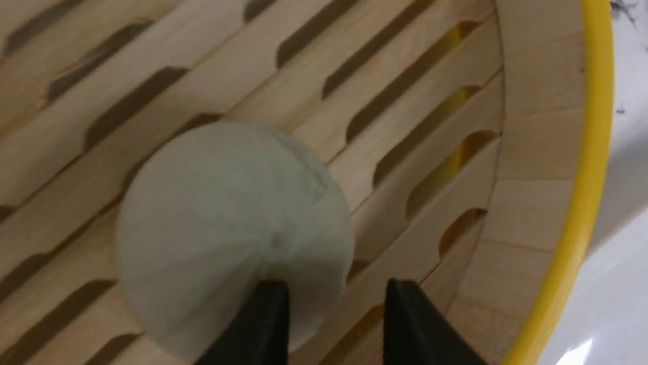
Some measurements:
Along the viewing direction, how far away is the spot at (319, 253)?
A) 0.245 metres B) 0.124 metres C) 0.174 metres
B)
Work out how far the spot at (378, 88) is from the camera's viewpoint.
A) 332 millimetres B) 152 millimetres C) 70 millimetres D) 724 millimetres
B)
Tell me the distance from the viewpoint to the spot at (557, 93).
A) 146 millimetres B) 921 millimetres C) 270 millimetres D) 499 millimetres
A)
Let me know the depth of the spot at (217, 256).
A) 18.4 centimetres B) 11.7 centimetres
B)
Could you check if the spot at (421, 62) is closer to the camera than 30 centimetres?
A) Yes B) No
A)
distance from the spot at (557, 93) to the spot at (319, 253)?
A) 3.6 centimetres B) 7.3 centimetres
B)
